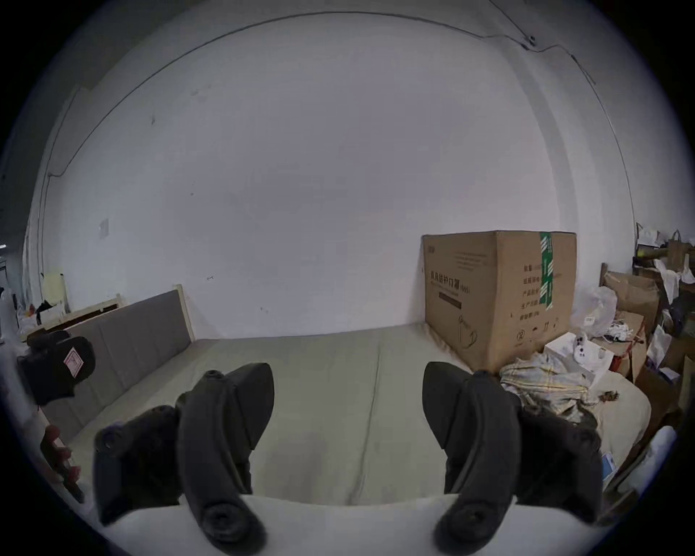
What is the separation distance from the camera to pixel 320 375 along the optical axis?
0.737 m

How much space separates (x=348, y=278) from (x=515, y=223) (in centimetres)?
121.7

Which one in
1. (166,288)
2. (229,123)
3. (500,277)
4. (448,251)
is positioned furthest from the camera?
(166,288)

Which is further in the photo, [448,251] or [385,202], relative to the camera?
[385,202]

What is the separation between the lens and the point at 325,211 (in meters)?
1.055

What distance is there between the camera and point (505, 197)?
1.043 m

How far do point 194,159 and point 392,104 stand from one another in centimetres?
130.1

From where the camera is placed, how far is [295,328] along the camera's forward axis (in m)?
1.146

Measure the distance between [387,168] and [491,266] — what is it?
788 mm

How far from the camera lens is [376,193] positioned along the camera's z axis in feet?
3.433

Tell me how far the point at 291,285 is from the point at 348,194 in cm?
58.5

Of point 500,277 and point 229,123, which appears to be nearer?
point 500,277

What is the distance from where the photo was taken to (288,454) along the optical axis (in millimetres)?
371

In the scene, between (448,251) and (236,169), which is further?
(236,169)

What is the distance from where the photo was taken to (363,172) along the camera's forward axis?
3.362 ft

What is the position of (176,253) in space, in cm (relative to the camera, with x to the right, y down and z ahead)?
(-111.9, -16.4, 103.3)

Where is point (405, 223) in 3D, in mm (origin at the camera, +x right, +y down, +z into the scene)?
(324, -302, 1079)

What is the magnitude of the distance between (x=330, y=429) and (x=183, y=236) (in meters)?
1.328

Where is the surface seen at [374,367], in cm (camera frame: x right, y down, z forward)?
(10.5, 35.2, 75.5)

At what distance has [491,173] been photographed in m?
1.015

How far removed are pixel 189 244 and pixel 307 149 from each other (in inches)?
36.27

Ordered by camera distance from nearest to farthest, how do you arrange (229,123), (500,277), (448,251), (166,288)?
1. (500,277)
2. (448,251)
3. (229,123)
4. (166,288)

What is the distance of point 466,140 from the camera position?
97.9cm
